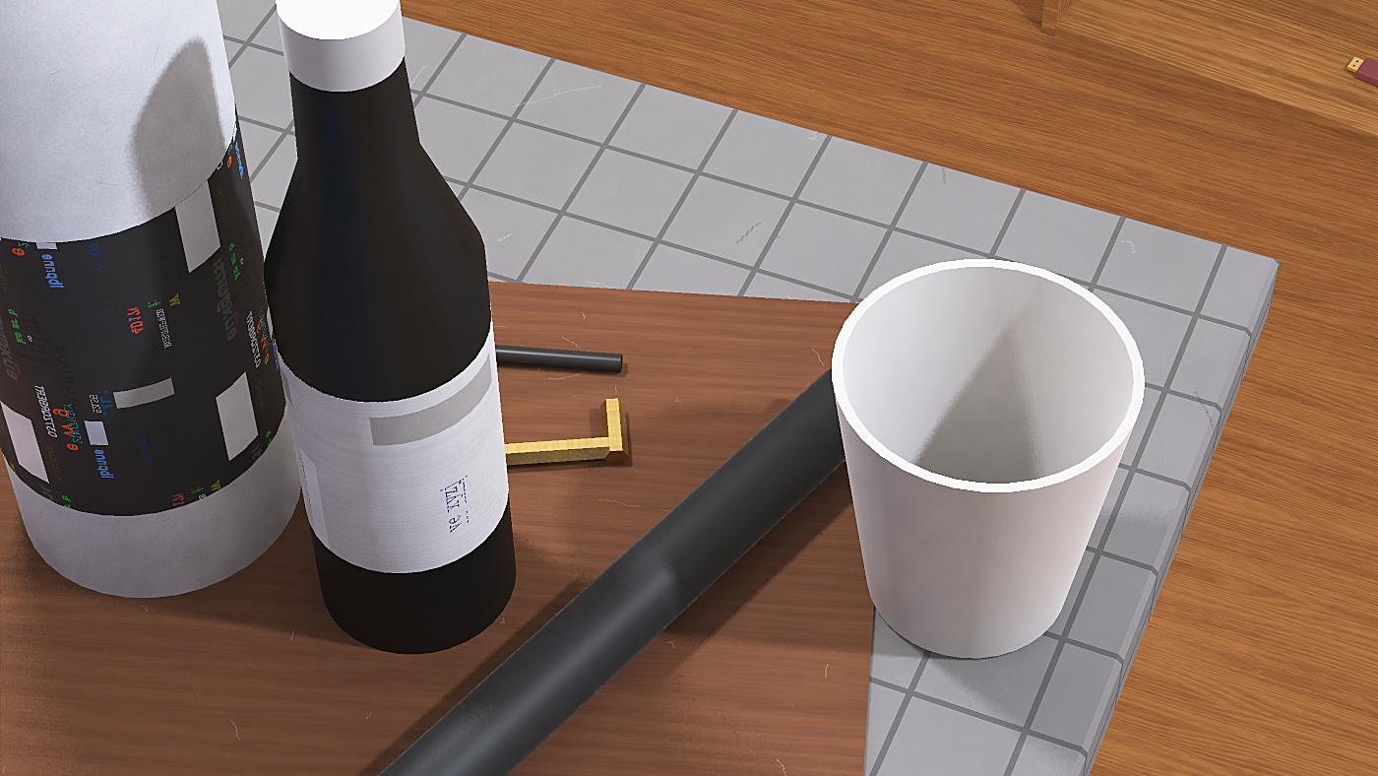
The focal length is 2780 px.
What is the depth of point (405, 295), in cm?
72.6
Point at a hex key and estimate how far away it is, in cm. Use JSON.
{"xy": [578, 448], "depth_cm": 87.8}
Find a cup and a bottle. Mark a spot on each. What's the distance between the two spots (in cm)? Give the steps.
Cup: pixel (982, 416), depth: about 84.4 cm
Bottle: pixel (386, 347), depth: about 73.2 cm
Difference in the image plane: about 17.0 cm
Depth difference = 84.4 - 73.2 = 11.2 cm
Distance = sqrt(difference in the image plane^2 + depth difference^2) = sqrt(17.0^2 + 11.2^2) = 20.4 cm
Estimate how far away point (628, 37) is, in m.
2.306
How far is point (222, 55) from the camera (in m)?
0.745
